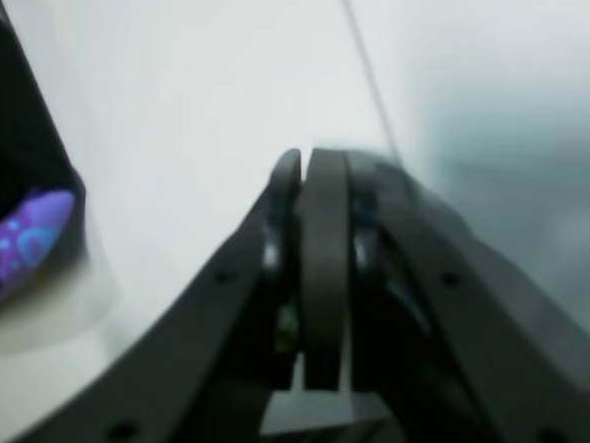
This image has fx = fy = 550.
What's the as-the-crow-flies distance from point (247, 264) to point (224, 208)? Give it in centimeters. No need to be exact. 6 centimeters
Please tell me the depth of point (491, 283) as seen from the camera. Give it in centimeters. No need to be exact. 11 centimeters
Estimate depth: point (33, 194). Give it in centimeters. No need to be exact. 17 centimeters
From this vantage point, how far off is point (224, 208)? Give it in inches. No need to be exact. 6 inches
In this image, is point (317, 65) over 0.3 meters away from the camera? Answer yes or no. No
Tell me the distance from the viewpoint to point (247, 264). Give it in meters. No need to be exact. 0.09 meters
